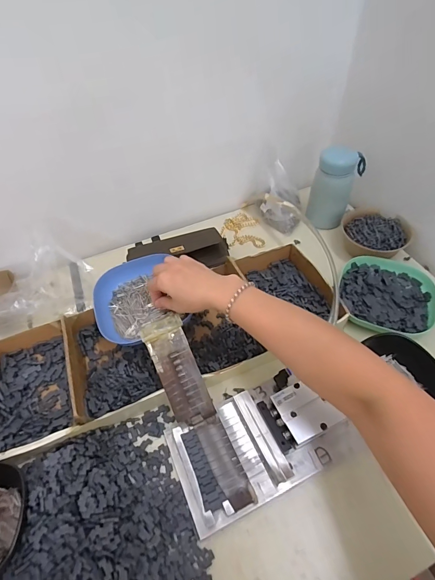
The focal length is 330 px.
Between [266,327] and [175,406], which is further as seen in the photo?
[175,406]

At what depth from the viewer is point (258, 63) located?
2.233 ft

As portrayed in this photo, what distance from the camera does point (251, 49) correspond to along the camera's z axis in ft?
2.211

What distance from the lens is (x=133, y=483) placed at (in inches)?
15.37

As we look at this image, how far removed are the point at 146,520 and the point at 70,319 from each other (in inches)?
11.01

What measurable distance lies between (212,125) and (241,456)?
2.317 feet

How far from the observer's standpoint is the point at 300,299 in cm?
53.7

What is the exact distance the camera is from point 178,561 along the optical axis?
348mm

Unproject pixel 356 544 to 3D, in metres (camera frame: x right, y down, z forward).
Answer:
(0.144, 0.264, 0.354)

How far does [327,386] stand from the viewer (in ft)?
1.032

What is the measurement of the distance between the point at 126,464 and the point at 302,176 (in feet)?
2.103

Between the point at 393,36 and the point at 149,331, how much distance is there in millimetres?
539

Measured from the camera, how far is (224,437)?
15.98 inches

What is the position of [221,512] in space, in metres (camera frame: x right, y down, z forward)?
(0.004, 0.237, 0.363)

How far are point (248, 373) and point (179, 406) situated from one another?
0.115 meters

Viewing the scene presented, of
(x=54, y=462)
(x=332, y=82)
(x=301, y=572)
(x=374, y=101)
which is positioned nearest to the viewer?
(x=301, y=572)

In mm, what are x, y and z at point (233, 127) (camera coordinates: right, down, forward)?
(37, -383, 768)

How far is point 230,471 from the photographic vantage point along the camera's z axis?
383mm

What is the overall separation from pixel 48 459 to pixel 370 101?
27.35 inches

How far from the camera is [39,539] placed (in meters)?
0.341

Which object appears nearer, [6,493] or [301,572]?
[301,572]

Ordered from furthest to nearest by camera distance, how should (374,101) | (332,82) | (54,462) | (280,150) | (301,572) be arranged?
(280,150) > (332,82) > (374,101) > (54,462) > (301,572)
